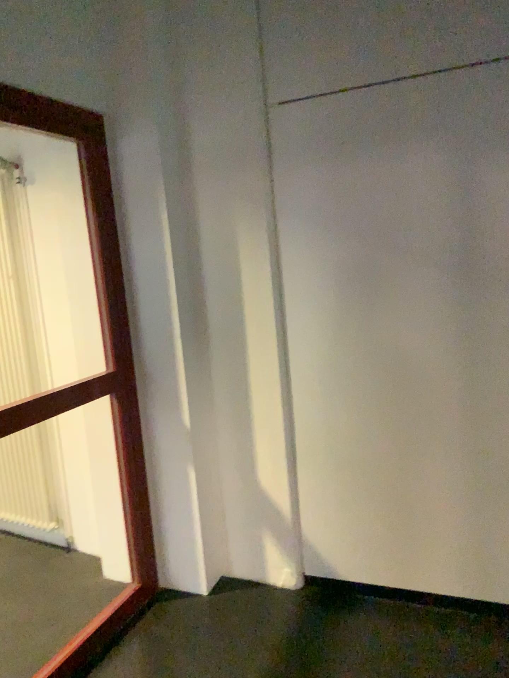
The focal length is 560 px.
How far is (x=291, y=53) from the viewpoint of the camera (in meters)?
2.26

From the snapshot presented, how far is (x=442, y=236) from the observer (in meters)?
2.14

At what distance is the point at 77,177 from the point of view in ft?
8.19

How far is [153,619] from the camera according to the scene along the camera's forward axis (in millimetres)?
2439

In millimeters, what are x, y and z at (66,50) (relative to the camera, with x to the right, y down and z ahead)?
(-720, -1084, 2168)

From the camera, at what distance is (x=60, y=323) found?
2.88 m

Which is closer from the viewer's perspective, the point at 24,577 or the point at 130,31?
the point at 130,31

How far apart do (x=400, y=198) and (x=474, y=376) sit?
743mm

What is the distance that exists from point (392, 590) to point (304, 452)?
698 mm

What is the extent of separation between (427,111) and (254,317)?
3.49 feet

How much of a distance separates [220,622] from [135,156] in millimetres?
2010

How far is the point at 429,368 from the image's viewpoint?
2240mm

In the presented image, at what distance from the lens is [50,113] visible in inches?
82.6

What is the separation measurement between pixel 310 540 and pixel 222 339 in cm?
100

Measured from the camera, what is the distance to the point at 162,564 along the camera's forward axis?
2678 mm

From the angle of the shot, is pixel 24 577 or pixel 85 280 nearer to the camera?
pixel 85 280

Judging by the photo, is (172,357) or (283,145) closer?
(283,145)

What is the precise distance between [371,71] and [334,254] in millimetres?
707

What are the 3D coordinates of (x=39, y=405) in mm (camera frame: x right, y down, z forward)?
(-780, 269, 2055)

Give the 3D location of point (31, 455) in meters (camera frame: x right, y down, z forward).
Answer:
(-1.24, 0.69, 3.15)

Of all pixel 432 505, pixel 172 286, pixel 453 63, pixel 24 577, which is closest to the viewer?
pixel 453 63

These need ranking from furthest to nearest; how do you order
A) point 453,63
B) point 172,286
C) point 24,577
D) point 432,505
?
point 24,577 → point 172,286 → point 432,505 → point 453,63

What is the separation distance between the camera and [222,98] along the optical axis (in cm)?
238
